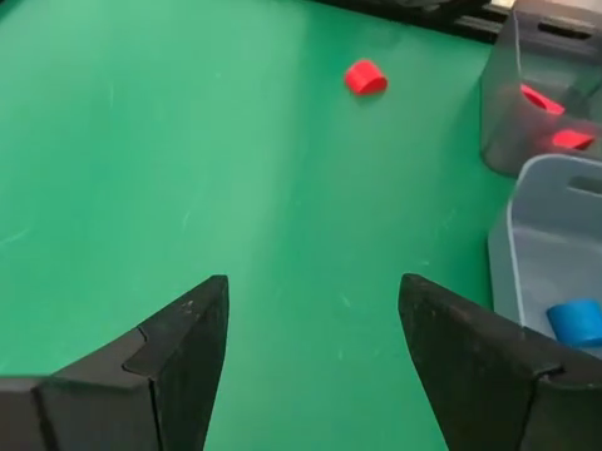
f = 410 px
The camera's distance to the spot at pixel (x=9, y=350) comes out to 249 mm.
The distance of the spot at pixel (x=287, y=109) from the spot at pixel (x=9, y=350) is about 314 mm.
As far as I can tell, the spot at pixel (x=312, y=97) is 434 mm from the camera.
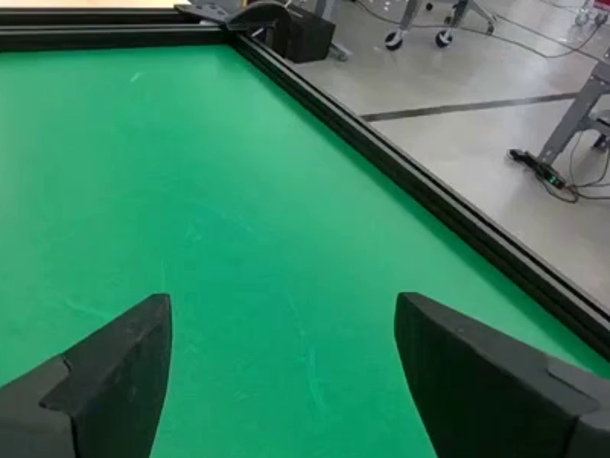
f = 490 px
The camera's distance to the spot at pixel (x=95, y=17) comes out to 487 mm.
The distance of the spot at pixel (x=257, y=137) from the spot at pixel (x=228, y=57) is about 163 mm.
As far as I can tell, the spot at pixel (x=257, y=137) is 417 mm from the camera.
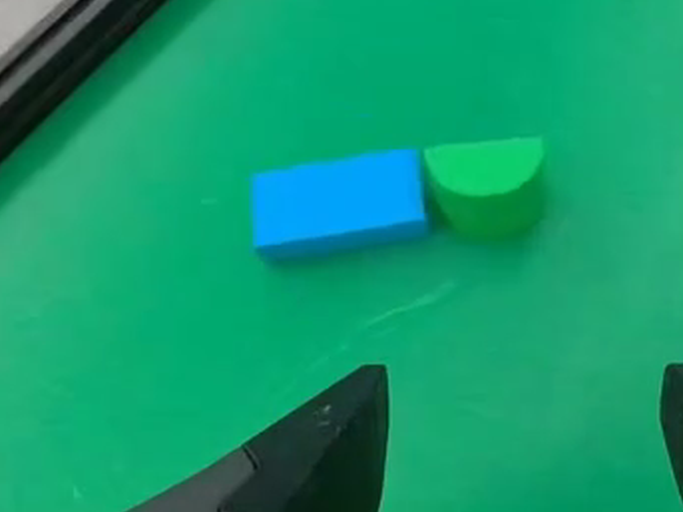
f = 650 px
The camera's distance to the spot at pixel (x=472, y=4) comes out to 268 mm.
The distance of the spot at pixel (x=409, y=74) from the spot at pixel (x=445, y=192) is about 74 mm.
As far as I can tell, the spot at pixel (x=76, y=463) is 227 mm from the camera.
